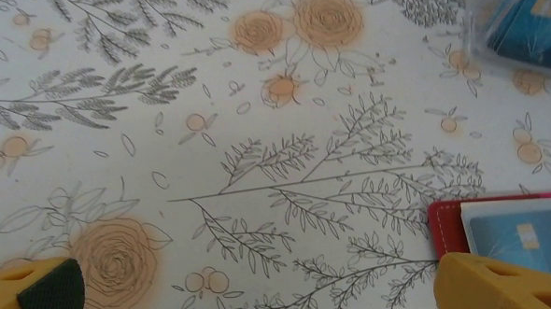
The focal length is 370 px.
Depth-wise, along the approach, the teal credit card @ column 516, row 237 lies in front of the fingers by 62 mm.
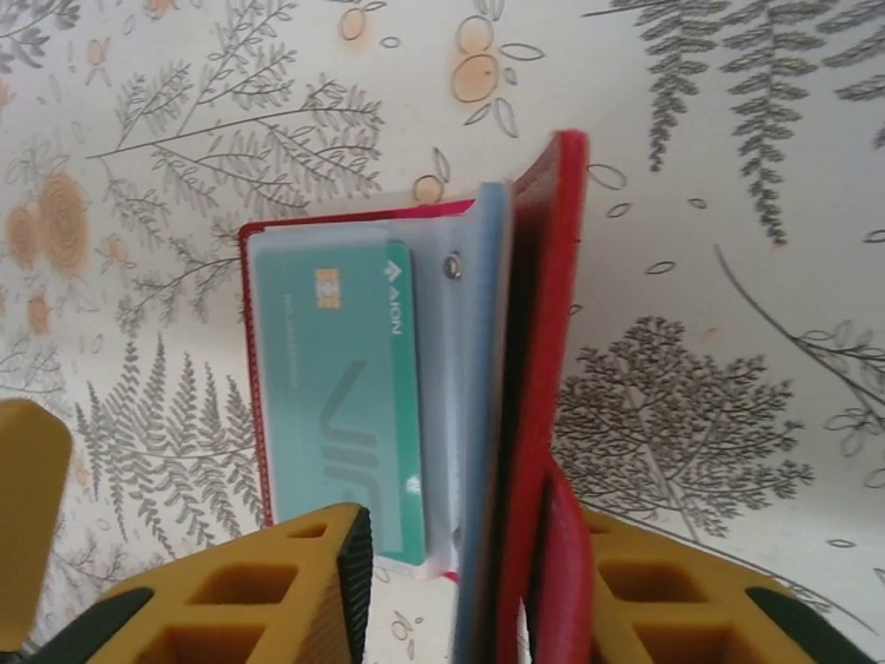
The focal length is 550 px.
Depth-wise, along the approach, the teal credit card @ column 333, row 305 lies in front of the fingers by 68 mm.
